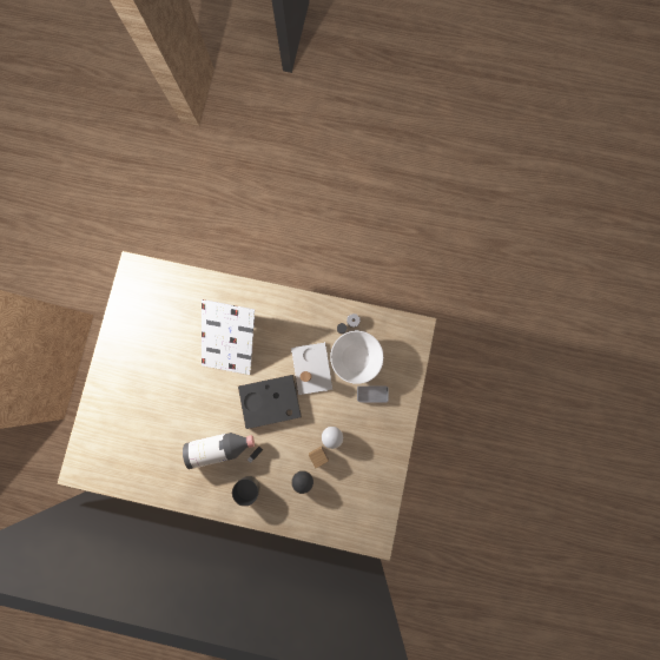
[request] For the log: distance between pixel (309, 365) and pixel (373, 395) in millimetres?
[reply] 189 mm.
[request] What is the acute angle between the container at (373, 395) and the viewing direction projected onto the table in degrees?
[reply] 88 deg.
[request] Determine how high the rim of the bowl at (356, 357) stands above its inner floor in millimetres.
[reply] 51 mm.
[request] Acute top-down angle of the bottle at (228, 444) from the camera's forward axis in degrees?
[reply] 79 deg.
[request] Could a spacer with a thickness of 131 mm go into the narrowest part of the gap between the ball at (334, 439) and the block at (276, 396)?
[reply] Nope.
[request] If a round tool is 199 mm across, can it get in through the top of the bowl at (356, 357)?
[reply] Nope.
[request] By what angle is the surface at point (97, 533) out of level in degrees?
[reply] 90 deg.
